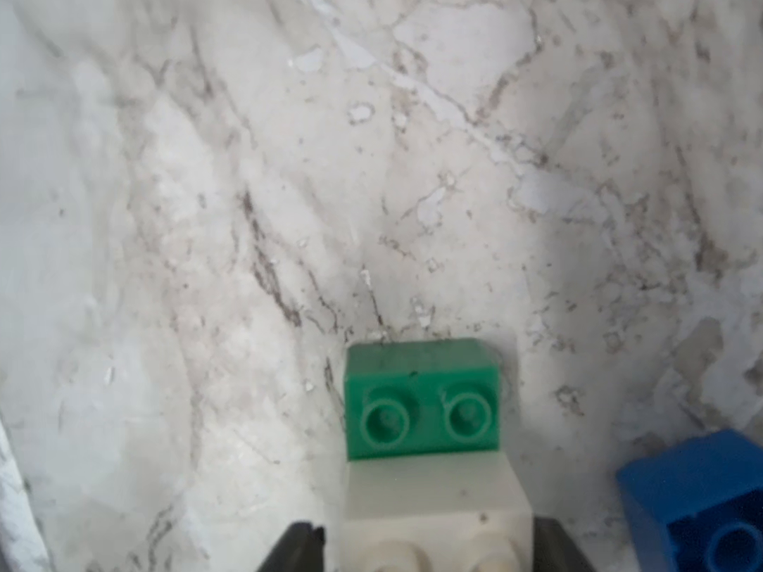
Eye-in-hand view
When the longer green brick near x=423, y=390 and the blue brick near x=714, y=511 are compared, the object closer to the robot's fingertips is the longer green brick.
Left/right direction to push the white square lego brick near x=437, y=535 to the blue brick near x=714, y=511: right.
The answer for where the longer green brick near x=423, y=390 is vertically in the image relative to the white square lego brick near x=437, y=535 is up.
